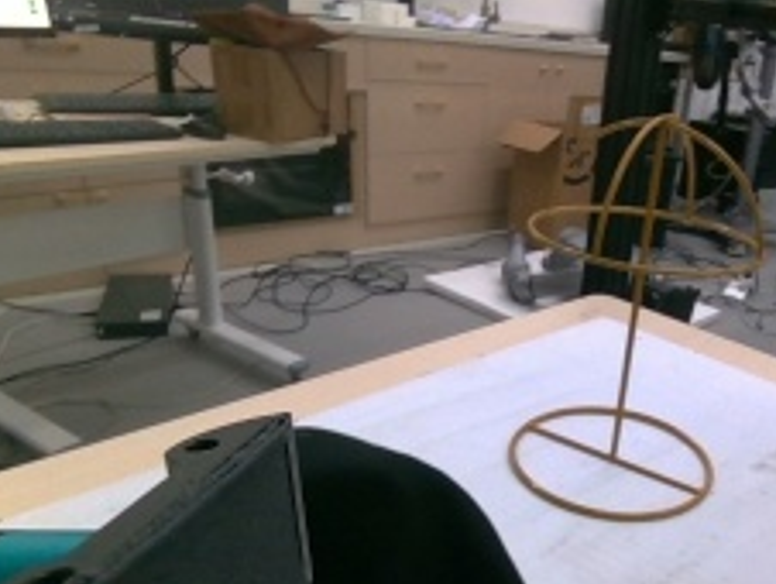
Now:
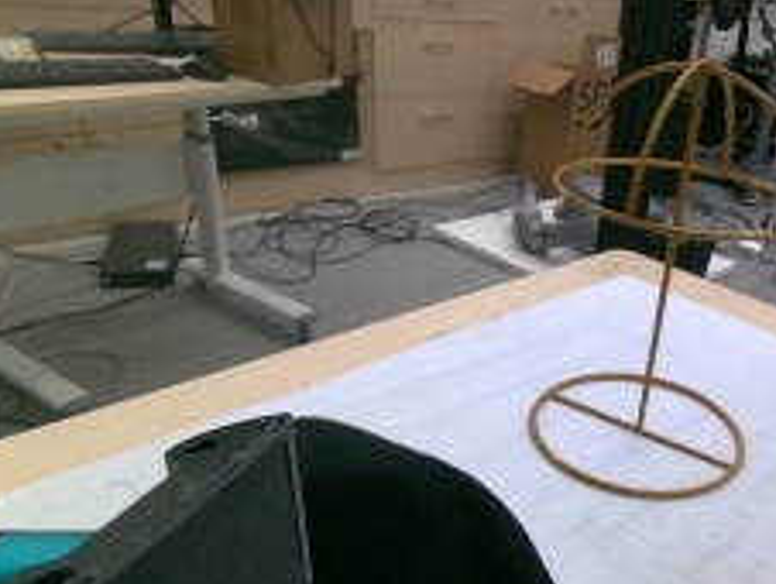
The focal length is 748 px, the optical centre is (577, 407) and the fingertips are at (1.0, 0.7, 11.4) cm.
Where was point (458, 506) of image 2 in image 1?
[439, 502]
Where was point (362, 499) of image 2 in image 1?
[355, 501]
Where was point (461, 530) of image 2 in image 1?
[441, 526]
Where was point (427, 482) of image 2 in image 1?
[412, 482]
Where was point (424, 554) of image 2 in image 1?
[404, 545]
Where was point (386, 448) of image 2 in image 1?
[375, 452]
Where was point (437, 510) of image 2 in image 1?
[420, 506]
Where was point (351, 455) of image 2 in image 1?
[339, 457]
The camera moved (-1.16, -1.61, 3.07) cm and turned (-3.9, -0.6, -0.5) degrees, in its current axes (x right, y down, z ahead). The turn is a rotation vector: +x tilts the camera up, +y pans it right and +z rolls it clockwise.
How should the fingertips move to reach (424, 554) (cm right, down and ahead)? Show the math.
In image 1: (404, 545)
Lens distortion: small
With the camera's turn undone = (404, 545) rotated by (3.9, 0.6, 0.5) degrees = (413, 491)
Disparity in y = 491 - 554 = -63 px
Pixels from centre = 491 - 407 = 84 px
Depth = (focal length * move down - pixels from centre * move ahead) / disparity = (748 * (-1.61) - 84 * 3.07) / (-63) = (-1204.28 - 257.88) / (-63) = -1462.16 / (-63) = 23.2 cm
Right of the camera = (x - centre x) * depth / focal length = (424 - 577) * 23.2 / 748 = -4.7 cm
Down from the camera = (y - centre y) * depth / focal length = (554 - 407) * 23.2 / 748 = 4.6 cm
From the fingertips = (right, down, depth) - fingertips = (-4.7, 4.6, 23.2) - (1.0, 0.7, 11.4) = (-5.7, 3.9, 11.8) cm
If I closed now, would that point be between the fingertips? no
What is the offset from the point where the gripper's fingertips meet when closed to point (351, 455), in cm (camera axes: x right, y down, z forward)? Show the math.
In image 1: (339, 457)
Lens distortion: small
With the camera's turn undone = (339, 457) rotated by (3.9, 0.6, 0.5) degrees = (348, 404)
Disparity in y = 404 - 455 = -51 px
Pixels from centre = 404 - 407 = -3 px
Depth = (focal length * move down - pixels from centre * move ahead) / disparity = (748 * (-1.61) - (-3) * 3.07) / (-51) = (-1204.28 - (-9.21)) / (-51) = -1195.07 / (-51) = 23.4 cm
Right of the camera = (x - centre x) * depth / focal length = (351 - 577) * 23.4 / 748 = -7.1 cm
Down from the camera = (y - centre y) * depth / focal length = (455 - 407) * 23.4 / 748 = 1.5 cm
From the fingertips = (right, down, depth) - fingertips = (-7.1, 1.5, 23.4) - (1.0, 0.7, 11.4) = (-8.1, 0.8, 12.0) cm
If I closed now, would that point be between the fingertips? no
